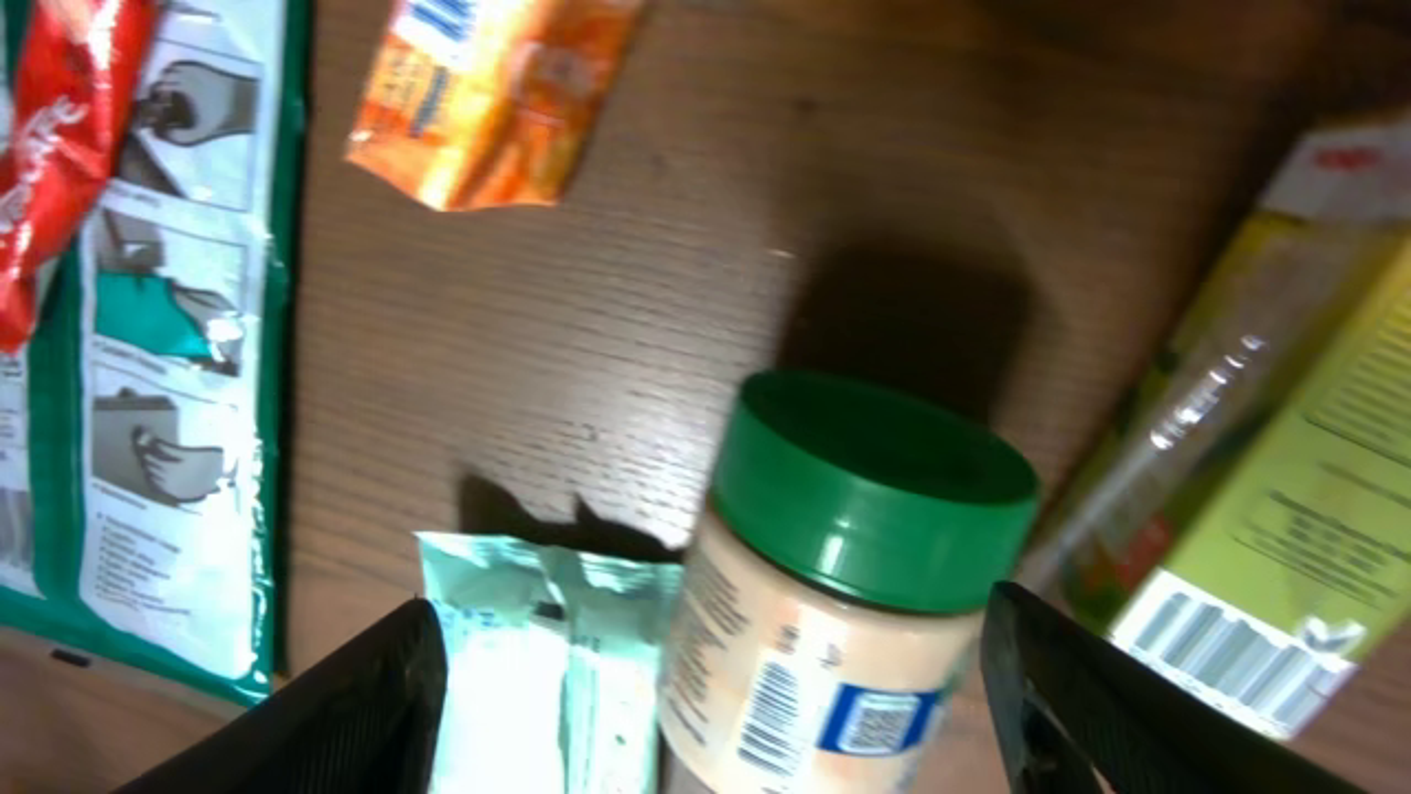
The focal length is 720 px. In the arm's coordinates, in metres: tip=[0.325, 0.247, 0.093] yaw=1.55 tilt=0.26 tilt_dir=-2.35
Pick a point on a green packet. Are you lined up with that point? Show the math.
Green packet: pixel (556, 614)
Where the gripper would land: (742, 519)
Gap right in the picture: about -0.055 m
Gap up in the picture: about -0.051 m
Picture right, in the arm's axes = (cos(yaw), sin(yaw)) = (cos(1.55), sin(1.55)) = (0.021, 1.000)
Picture up, in the arm's axes = (-sin(yaw), cos(yaw)) = (-1.000, 0.021)
Move = gap right * picture right + gap up * picture up = -0.055 * (0.021, 1.000) + (-0.051) * (-1.000, 0.021) = (0.050, -0.056) m
Goal = tip + move = (0.325, 0.247) + (0.050, -0.056) = (0.375, 0.191) m
Distance to move = sqrt(0.050^2 + (-0.056)^2) = 0.075 m
Lined up (within 0.02 m)? 0.075 >= 0.02, so no
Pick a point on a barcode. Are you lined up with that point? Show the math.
Barcode: pixel (1242, 664)
Where the gripper would land: (742, 519)
Gap right in the picture: about 0.091 m
Gap up in the picture: about -0.021 m
Picture right, in the arm's axes = (cos(yaw), sin(yaw)) = (cos(1.55), sin(1.55)) = (0.021, 1.000)
Picture up, in the arm's axes = (-sin(yaw), cos(yaw)) = (-1.000, 0.021)
Move = gap right * picture right + gap up * picture up = 0.091 * (0.021, 1.000) + (-0.021) * (-1.000, 0.021) = (0.023, 0.091) m
Goal = tip + move = (0.325, 0.247) + (0.023, 0.091) = (0.348, 0.338) m
Distance to move = sqrt(0.023^2 + 0.091^2) = 0.094 m
Lined up (within 0.02 m)? 0.094 >= 0.02, so no
